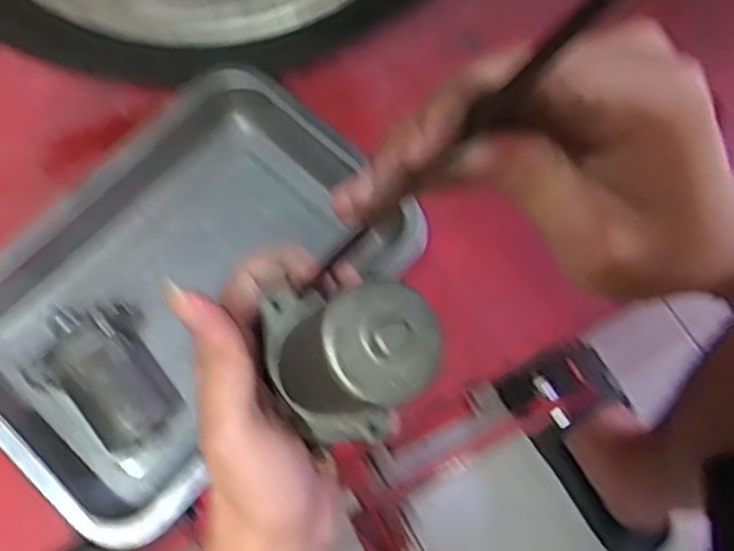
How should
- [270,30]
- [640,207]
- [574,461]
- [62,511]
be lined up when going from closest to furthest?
[640,207]
[62,511]
[270,30]
[574,461]

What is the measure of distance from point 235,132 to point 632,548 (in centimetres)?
58.1

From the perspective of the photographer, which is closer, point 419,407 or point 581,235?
point 581,235

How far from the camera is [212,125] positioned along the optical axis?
1.991ft

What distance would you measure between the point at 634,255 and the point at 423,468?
2.063 ft

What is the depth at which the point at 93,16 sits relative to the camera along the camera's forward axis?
520mm

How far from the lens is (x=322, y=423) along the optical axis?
13.81 inches

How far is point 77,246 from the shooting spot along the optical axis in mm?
573

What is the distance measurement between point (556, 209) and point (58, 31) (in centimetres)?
40.1

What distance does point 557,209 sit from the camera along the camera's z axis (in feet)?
0.819

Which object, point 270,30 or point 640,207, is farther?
point 270,30

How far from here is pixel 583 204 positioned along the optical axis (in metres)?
0.248

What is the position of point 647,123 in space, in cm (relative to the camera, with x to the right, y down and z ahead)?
(8.0, -4.4, 22.8)

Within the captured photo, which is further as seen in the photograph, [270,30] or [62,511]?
[270,30]

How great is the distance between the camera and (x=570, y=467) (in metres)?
0.835

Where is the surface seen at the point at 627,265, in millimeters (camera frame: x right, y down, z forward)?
(81, -3, 250)

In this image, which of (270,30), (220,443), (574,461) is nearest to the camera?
(220,443)

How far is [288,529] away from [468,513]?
0.566m

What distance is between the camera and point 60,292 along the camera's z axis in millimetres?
561

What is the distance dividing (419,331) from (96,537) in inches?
11.18

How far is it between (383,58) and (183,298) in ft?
1.356

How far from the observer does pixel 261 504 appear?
30.3 cm

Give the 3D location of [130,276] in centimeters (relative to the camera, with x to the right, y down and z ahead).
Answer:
(-17.5, 0.1, 57.3)
